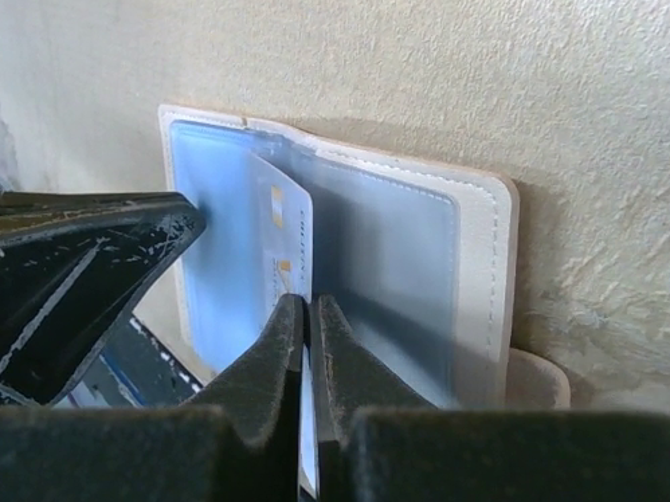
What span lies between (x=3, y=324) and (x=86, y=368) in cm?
3.2

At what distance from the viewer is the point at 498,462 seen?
3.2cm

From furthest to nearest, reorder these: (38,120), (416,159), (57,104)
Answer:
(38,120) > (57,104) > (416,159)

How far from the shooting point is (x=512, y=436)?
0.110ft

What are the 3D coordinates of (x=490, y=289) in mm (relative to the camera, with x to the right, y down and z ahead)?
(32, 8, 123)

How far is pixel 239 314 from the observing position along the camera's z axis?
0.672 feet

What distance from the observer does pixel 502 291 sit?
121 millimetres

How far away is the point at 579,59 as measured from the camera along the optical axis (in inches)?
3.99

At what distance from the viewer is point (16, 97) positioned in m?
0.386

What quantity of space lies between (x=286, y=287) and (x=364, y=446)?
0.141 meters

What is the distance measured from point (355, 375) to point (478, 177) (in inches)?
2.01

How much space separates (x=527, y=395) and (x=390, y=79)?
7.8 centimetres

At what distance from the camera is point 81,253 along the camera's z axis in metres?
0.174

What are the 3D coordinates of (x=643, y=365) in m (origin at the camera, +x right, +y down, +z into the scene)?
(0.058, 0.021, 0.111)

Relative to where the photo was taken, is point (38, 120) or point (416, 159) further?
point (38, 120)

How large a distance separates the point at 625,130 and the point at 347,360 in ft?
0.200

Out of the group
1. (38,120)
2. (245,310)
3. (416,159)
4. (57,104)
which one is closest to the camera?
(416,159)

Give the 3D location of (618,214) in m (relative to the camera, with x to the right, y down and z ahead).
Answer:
(0.050, -0.007, 0.105)

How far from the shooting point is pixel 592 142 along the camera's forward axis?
0.343 feet

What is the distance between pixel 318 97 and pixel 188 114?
72 millimetres

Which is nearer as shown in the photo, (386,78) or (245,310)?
(386,78)

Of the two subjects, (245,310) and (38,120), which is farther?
(38,120)

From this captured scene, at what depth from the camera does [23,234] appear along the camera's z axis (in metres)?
0.159
